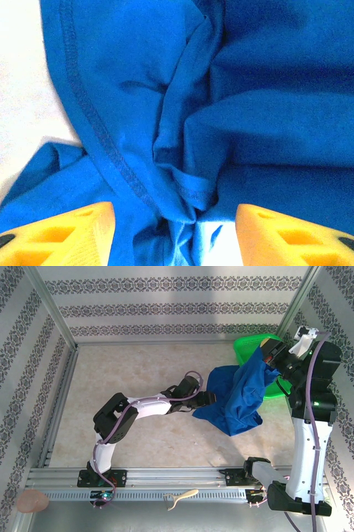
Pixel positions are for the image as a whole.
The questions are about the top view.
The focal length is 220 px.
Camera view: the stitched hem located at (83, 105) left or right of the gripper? It's left for the stitched hem located at (83, 105).
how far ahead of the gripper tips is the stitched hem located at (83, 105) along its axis Still 0.059 m.
